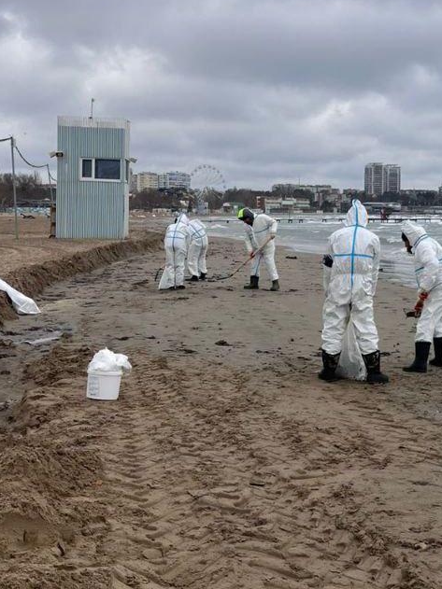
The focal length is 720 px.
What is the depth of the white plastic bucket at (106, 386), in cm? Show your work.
Endpoints: (86, 386), (120, 386)
Real size: about 32.8 cm
Apparent size = 120 - 86 = 34 px
Distance = focal length * real size / apparent size = 720 * 32.8 / 34 = 694.6 cm
